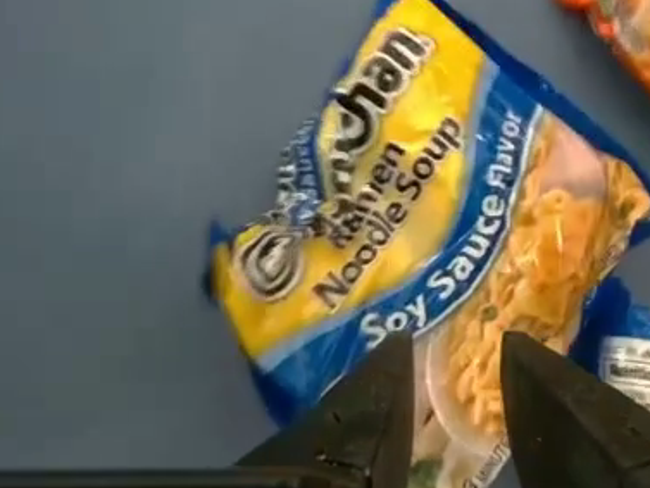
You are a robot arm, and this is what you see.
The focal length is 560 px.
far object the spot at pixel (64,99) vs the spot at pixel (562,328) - The spot at pixel (64,99)
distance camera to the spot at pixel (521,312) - 14.9 centimetres
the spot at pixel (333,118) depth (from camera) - 15.7 centimetres
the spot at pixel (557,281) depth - 14.9 centimetres
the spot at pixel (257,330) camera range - 14.0 centimetres
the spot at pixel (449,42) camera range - 16.0 centimetres
